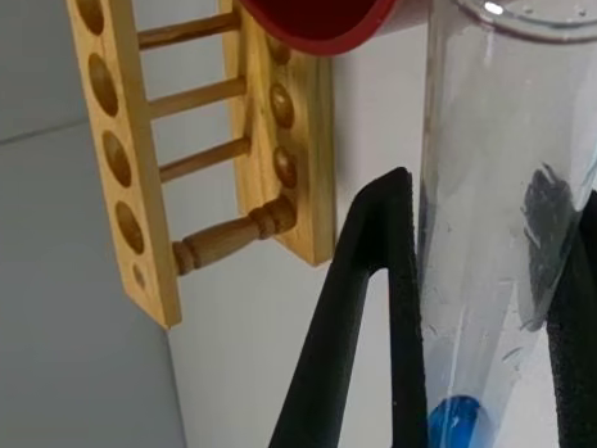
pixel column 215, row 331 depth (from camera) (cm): 56.1
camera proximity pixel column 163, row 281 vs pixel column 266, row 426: pixel column 163, row 281
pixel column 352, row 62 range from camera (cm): 32.2
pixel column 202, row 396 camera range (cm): 63.7
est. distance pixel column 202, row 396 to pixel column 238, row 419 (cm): 5.8
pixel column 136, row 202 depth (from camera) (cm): 31.7
